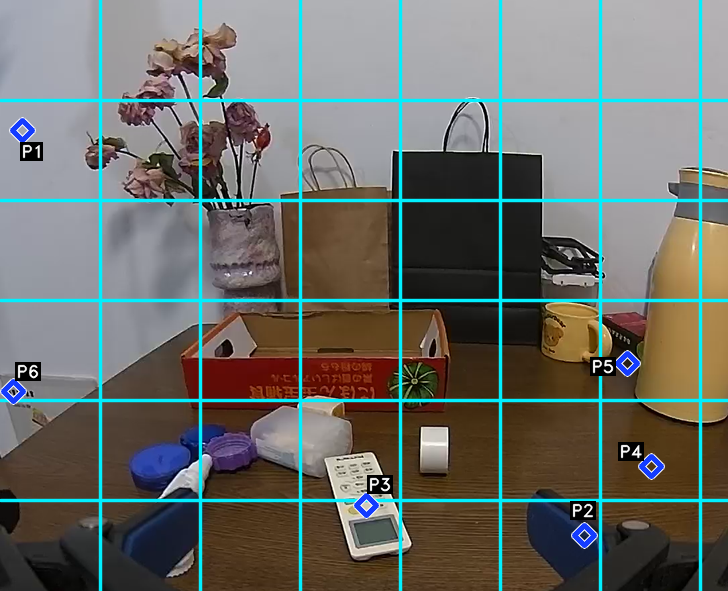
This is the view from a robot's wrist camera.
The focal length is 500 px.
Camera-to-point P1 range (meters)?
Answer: 1.024
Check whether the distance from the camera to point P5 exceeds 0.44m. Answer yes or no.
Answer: Yes.
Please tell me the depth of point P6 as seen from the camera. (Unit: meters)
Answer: 1.205
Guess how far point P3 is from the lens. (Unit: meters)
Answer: 0.375
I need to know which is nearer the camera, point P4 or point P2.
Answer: point P2
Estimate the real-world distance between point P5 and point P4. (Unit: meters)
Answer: 0.329
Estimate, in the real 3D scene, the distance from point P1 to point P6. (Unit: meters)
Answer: 0.756
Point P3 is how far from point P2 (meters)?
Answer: 0.311
